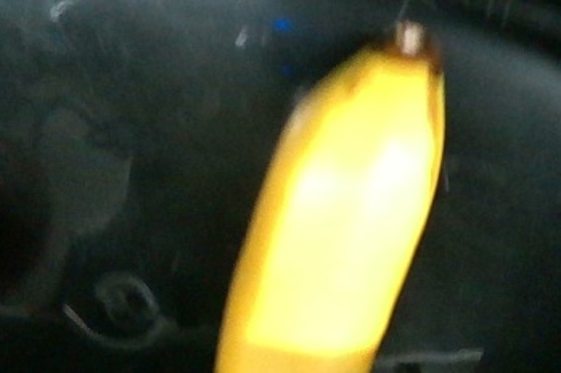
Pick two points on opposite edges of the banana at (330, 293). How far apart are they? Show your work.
Actual span ≈ 3.5 cm
Opposite edges: (234, 276), (392, 304)
Span in pixels = √((392 - 234)² + (304 - 276)²) = 160 px
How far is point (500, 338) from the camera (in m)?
0.177
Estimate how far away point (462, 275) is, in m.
0.171
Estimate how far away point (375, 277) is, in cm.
12.8
